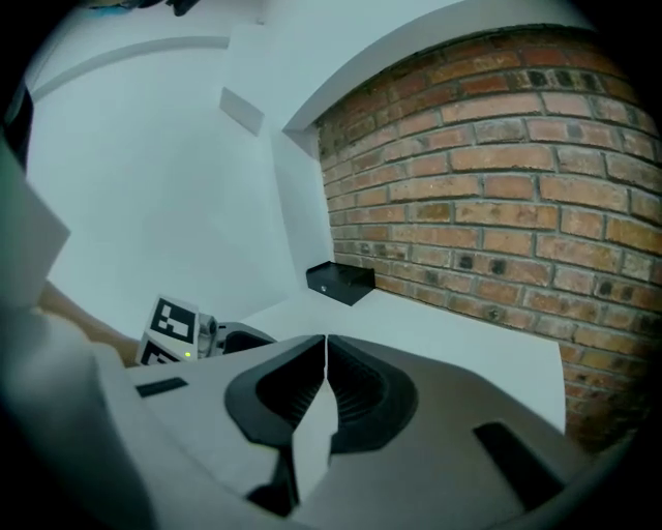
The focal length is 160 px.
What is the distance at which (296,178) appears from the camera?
0.560 m

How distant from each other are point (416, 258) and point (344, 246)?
0.954ft

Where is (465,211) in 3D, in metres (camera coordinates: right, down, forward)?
(0.304, -0.112, 0.275)

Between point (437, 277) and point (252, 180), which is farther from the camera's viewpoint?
point (252, 180)

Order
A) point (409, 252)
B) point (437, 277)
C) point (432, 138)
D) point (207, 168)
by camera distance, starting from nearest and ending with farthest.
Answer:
1. point (432, 138)
2. point (437, 277)
3. point (409, 252)
4. point (207, 168)

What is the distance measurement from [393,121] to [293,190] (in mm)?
410

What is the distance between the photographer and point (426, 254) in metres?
0.380

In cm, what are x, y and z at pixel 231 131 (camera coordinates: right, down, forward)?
(-42.0, -55.3, 48.3)

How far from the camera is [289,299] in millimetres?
585

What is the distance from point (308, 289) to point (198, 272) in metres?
0.458

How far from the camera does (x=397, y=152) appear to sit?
1.152 ft

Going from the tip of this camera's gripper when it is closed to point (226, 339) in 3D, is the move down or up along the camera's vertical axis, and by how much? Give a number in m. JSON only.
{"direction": "down", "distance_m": 0.060}

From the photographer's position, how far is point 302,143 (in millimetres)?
542

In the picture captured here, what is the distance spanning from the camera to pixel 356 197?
1.674 feet

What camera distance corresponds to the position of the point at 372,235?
505 millimetres

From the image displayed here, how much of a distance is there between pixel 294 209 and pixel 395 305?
49.3cm

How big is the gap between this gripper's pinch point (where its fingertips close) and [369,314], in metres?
0.358

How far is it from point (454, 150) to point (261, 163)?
0.681 metres

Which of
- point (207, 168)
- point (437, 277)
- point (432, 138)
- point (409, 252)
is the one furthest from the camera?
point (207, 168)

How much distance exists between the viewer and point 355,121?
0.405m

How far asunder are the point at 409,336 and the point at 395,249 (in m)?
0.249

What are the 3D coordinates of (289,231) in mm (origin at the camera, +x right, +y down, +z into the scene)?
(-156, -117, 580)

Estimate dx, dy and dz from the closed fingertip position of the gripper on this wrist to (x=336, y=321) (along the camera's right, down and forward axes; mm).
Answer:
(26, 114, 316)

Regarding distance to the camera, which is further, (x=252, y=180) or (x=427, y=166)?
(x=252, y=180)

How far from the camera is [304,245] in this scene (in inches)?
24.60

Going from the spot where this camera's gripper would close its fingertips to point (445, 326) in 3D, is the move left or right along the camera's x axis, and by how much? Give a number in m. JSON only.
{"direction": "right", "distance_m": 0.290}

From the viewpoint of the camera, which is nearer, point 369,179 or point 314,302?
point 369,179
